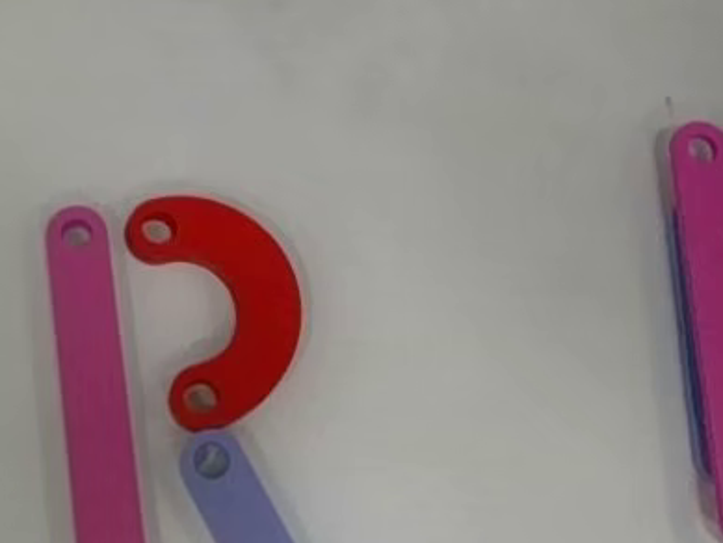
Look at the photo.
> Distance of the red curve seen at <274, 305> from the lens in cm? Round it. Just the number.
35
> So how far away from us is the pink strip seen at <101, 441> in this picture in cm? Round it. Just the number.
33
> I want to know how far the pink strip seen at <101, 441> is from the red curve seen at <274, 305>. [cm] Round it. Just the number.
6
> What distance is there between pixel <487, 127> and pixel <712, 95> in cm? Round it. Just the number.
8
> Length of the straight line joining pixel <73, 317> and pixel <430, 372> in cm? Round it. Just the number.
10
> Is pixel <322, 393> further away from the camera than pixel <712, 95>? Write 1 for yes and 0 for no.
0
> From the camera, how far is pixel <357, 447> in cm? Round it. Just the number.
35
> Distance from camera to pixel <430, 372>: does it exceed 30cm? Write 1 for yes and 0 for no.
1
